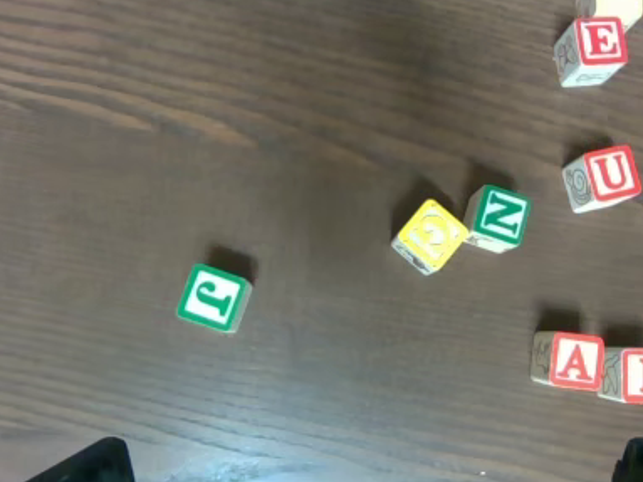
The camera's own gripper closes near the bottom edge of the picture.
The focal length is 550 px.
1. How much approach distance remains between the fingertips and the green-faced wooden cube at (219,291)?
187 mm
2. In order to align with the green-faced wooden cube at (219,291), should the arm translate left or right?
left
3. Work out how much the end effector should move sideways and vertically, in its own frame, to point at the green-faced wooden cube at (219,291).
left 80 mm, down 62 mm
